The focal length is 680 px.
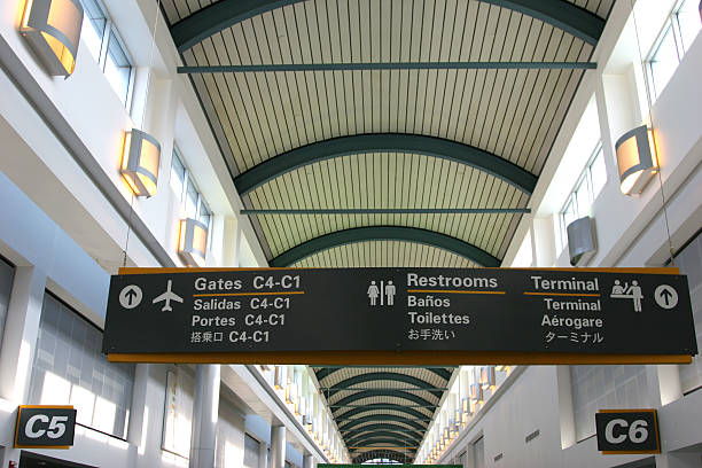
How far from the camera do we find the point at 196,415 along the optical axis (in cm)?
1366

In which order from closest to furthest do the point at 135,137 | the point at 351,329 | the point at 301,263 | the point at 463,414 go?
the point at 351,329 → the point at 135,137 → the point at 301,263 → the point at 463,414

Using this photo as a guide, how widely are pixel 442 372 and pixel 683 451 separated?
23245mm

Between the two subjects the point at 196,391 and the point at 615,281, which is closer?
the point at 615,281

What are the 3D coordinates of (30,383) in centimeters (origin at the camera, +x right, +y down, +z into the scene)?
(-411, 192, 877)

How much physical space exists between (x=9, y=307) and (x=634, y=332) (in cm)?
705

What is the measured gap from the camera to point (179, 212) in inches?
446

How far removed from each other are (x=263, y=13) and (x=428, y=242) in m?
9.32

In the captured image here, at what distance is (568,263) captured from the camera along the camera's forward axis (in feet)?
42.3

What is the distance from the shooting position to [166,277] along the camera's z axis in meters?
6.24

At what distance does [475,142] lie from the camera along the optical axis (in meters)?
14.6

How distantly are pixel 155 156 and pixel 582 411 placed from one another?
9.06 meters

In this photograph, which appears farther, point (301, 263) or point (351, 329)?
point (301, 263)

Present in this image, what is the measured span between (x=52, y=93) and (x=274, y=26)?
5541 mm

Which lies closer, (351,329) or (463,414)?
(351,329)

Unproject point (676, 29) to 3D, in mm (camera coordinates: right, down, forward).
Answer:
(4196, -2642, 8828)

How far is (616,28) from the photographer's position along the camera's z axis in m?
9.65

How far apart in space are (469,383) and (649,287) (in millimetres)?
21489

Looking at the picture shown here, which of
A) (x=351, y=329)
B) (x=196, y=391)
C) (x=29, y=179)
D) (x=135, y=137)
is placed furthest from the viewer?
(x=196, y=391)

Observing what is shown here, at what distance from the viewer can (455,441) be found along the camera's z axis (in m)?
30.6

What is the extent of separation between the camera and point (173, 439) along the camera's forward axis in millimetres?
14195

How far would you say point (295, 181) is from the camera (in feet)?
52.5

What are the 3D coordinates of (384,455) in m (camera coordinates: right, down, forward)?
(3.20, 20.97, 64.62)
